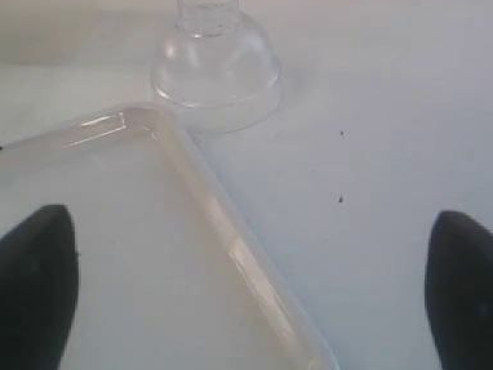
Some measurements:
the dome lid @ (216, 59) depth along approach from the fingertips: 27.5 cm
the dome lid @ (216, 59) lateral displacement from the jaws: Left by 1.6 cm
